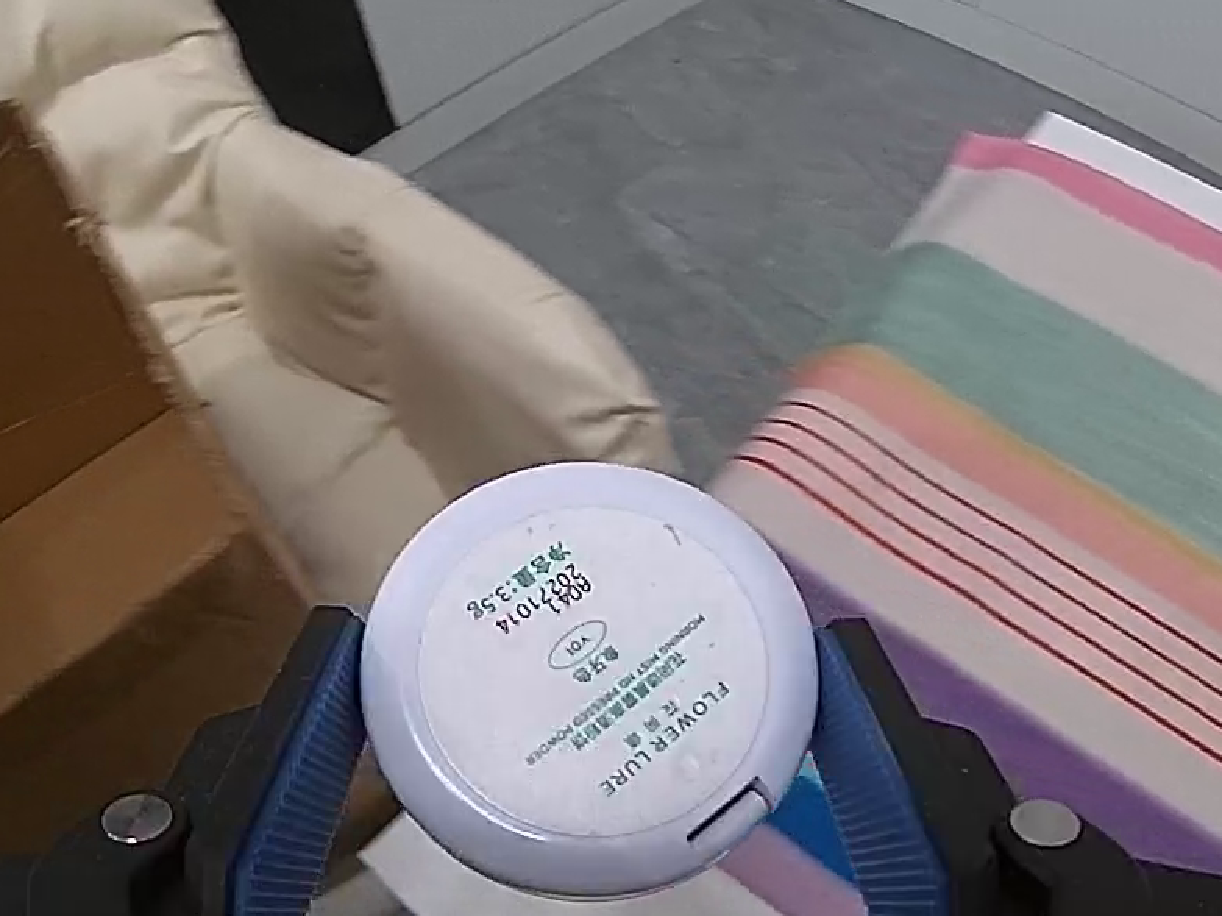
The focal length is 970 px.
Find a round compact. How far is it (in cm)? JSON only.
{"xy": [587, 681], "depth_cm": 11.1}
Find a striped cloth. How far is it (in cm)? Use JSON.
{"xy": [1116, 476], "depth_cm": 36.8}
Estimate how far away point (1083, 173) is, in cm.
48.9
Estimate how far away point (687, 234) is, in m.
1.180
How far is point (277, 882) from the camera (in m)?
0.080
